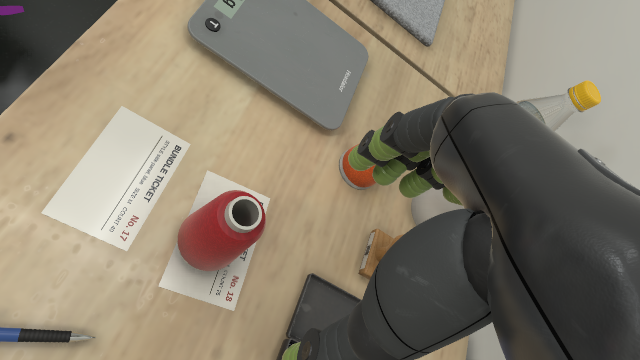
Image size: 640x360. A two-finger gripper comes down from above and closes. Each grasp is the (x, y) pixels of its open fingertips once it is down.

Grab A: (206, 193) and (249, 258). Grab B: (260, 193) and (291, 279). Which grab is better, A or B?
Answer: A

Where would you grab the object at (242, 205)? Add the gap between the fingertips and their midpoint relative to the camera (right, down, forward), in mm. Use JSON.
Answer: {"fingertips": [[202, 192], [253, 259]], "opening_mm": 69, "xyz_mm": [-76, 38, 332]}

